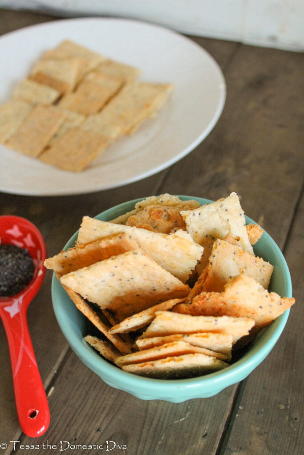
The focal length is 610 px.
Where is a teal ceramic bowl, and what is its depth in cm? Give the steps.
Location: (181, 385)
Edges: (70, 345), (287, 318)
Span in the image = sqrt((287 - 70)**2 + (345 - 318)**2) = 219 px
Actual span ~ 10.8 cm
Distance from the camera = focal length * actual span / span in the image = 610 * 10.8 / 219 = 30.1 cm
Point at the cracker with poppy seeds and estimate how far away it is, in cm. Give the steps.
Location: (125, 284)
Edges: (60, 281), (188, 287)
Span in the image = sqrt((188 - 60)**2 + (287 - 281)**2) = 128 px
Actual span ~ 6.5 cm
Distance from the camera = focal length * actual span / span in the image = 610 * 6.5 / 128 = 31.0 cm
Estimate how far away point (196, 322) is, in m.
0.29
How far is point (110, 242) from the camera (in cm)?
30.5
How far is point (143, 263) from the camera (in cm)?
30.0
